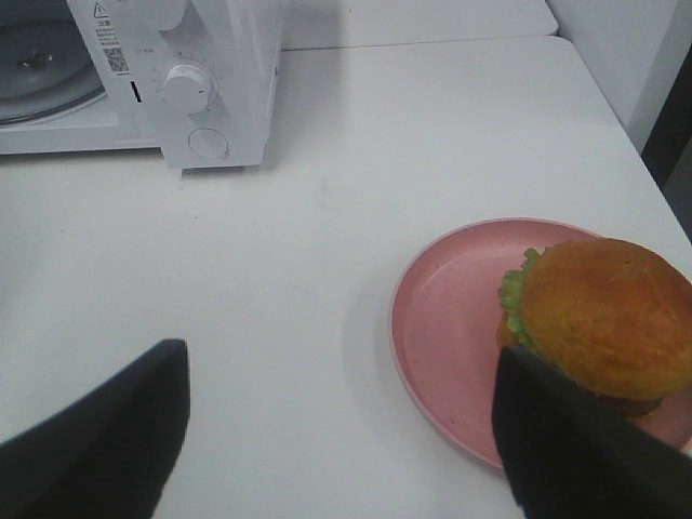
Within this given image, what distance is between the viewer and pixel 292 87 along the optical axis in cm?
62.0

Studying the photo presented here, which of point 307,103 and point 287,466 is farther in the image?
point 307,103

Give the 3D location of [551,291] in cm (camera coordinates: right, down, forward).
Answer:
(12.0, 3.1, 31.9)

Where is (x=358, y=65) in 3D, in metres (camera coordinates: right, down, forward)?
(0.014, -0.205, 0.639)

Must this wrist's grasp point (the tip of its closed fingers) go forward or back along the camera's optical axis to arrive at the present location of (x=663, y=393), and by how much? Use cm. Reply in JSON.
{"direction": "forward", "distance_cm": 16.4}

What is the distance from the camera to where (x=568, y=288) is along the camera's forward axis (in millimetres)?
312

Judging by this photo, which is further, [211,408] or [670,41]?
[670,41]

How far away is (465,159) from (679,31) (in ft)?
0.701

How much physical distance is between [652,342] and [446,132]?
318 mm

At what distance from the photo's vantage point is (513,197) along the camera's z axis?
0.486m

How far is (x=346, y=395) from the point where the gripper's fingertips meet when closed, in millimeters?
264

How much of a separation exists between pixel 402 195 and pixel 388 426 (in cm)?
21.6

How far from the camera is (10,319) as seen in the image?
438 millimetres

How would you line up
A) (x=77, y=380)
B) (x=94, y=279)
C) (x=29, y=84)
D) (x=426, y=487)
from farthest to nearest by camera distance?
(x=29, y=84) → (x=94, y=279) → (x=77, y=380) → (x=426, y=487)

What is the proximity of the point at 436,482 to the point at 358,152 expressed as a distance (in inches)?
12.38

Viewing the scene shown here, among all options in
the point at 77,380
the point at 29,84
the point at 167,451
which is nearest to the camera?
the point at 167,451

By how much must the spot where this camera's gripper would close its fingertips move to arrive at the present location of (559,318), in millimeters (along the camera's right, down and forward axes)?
(121, 14, 189)

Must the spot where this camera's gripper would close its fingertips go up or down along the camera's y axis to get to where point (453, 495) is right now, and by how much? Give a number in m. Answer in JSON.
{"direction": "down", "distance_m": 0.123}

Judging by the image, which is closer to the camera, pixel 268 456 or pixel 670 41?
pixel 268 456

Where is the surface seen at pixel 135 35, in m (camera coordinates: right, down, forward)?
(-0.159, -0.154, 0.411)

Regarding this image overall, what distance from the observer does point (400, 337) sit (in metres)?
0.388

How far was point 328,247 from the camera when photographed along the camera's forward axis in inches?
18.19

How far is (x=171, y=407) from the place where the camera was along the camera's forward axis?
4.03 inches

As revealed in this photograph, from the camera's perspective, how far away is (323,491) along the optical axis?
0.334 m

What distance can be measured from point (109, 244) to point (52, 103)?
0.156 m

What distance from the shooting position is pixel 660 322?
0.280 m

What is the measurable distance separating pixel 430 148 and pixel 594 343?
0.932 ft
